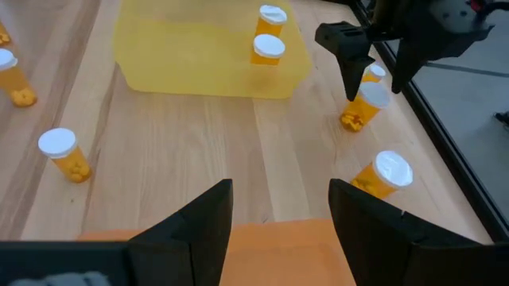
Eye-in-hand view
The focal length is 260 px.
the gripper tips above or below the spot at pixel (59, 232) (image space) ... above
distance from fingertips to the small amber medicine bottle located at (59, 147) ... 203 millimeters
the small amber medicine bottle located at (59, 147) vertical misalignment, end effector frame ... down: 21 millimeters
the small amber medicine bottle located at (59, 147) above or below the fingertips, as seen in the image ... above
